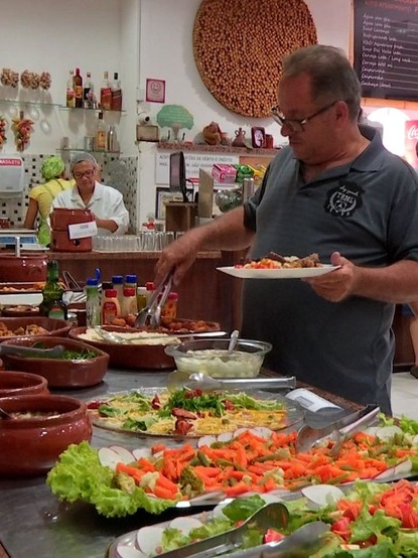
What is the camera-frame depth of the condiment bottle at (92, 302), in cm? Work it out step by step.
Opposite edges: (92, 277), (94, 327)
Real size parallel to the image plane: about 15.2 cm
Size in the image = sqrt((94 - 92)^2 + (327 - 277)^2) = 50 px
Focal length: about 800 px
Distance from the camera = focal length * real size / size in the image = 800 * 15.2 / 50 = 243.2 cm
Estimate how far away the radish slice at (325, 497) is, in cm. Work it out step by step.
Opposite edges: (305, 499), (343, 491)
Real size parallel to the image plane: about 5.4 cm
Size in the image = sqrt((343 - 305)^2 + (499 - 491)^2) = 39 px
Distance from the camera = focal length * real size / size in the image = 800 * 5.4 / 39 = 110.8 cm
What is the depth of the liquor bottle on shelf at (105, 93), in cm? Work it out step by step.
Opposite edges: (107, 71), (104, 110)
Real size parallel to the image plane: about 36.8 cm
Size in the image = sqrt((107 - 104)^2 + (110 - 71)^2) = 39 px
Distance from the camera = focal length * real size / size in the image = 800 * 36.8 / 39 = 754.9 cm
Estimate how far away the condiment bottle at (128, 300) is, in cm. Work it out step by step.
Opposite edges: (127, 284), (129, 315)
Real size parallel to the image plane: about 10.2 cm
Size in the image = sqrt((129 - 127)^2 + (315 - 284)^2) = 31 px
Distance from the camera = focal length * real size / size in the image = 800 * 10.2 / 31 = 263.2 cm
